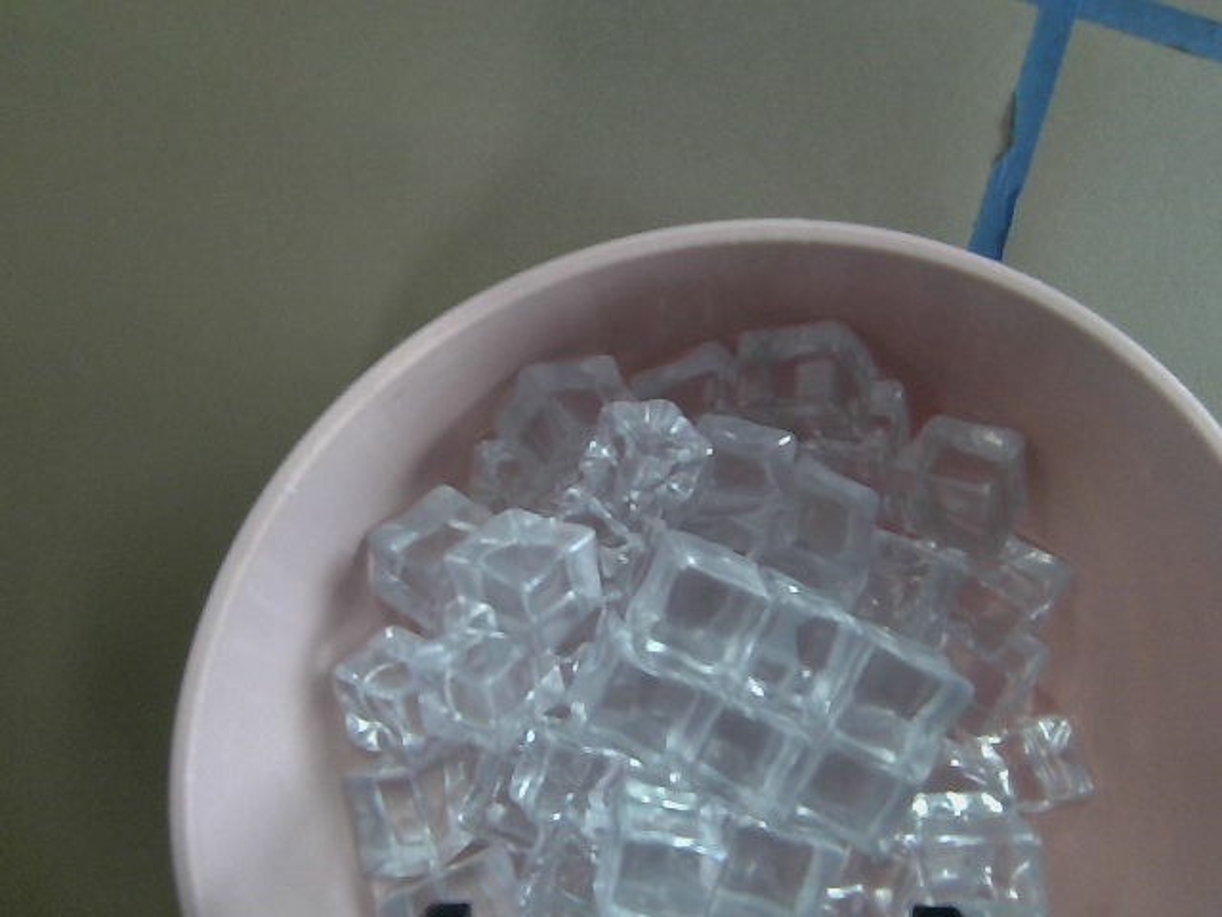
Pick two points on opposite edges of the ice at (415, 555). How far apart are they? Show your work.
True span ≈ 2.9 cm
Endpoints: (394, 608), (444, 486)
Span in the image = √((444 - 394)² + (608 - 486)²) = 132 px
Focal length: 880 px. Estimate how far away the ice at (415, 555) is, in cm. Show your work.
Depth = focal length · true span / span in the image = 880 · 2.9 / 132 = 19.3 cm
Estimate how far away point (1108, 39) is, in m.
0.235
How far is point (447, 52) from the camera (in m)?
0.228
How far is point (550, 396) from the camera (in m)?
0.192
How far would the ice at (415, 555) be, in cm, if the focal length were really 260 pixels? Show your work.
Depth = focal length · true span / span in the image = 260 · 2.9 / 132 = 5.7 cm
